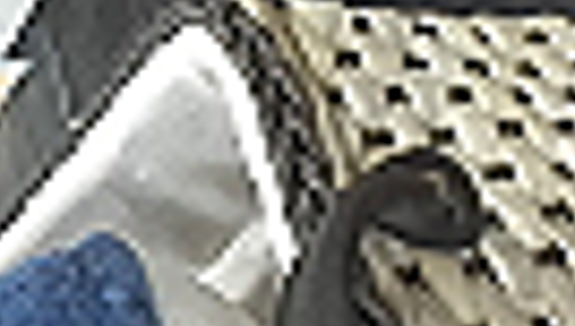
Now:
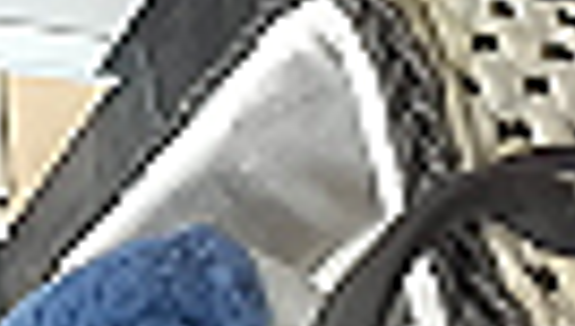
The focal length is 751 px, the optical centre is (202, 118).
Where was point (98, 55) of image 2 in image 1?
[3, 43]
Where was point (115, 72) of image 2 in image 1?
[26, 56]
